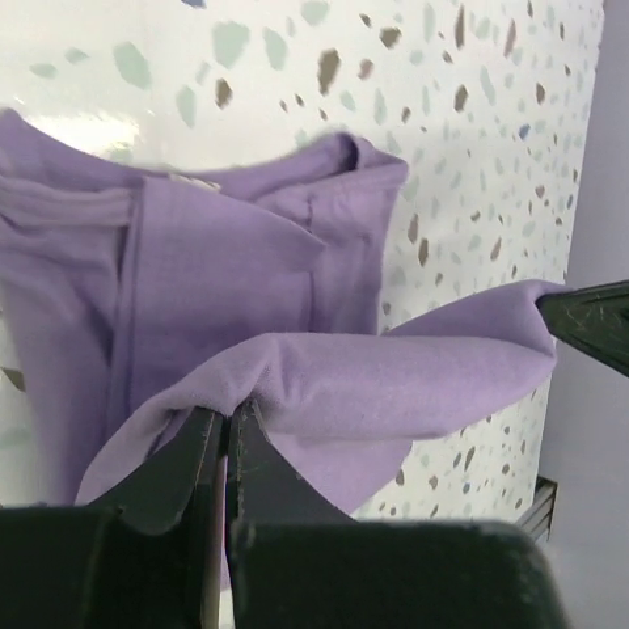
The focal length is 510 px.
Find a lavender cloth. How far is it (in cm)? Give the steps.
Location: (163, 295)
Edge pixels: (2, 306), (541, 321)
Apparent span = √((541 − 2)² + (321 − 306)²) = 539 px
Actual span ≈ 22.7 cm
Distance = focal length × actual span / apparent span = 510 × 22.7 / 539 = 21.5 cm
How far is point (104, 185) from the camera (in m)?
0.208
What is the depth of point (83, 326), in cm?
21.3
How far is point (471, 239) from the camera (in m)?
0.418
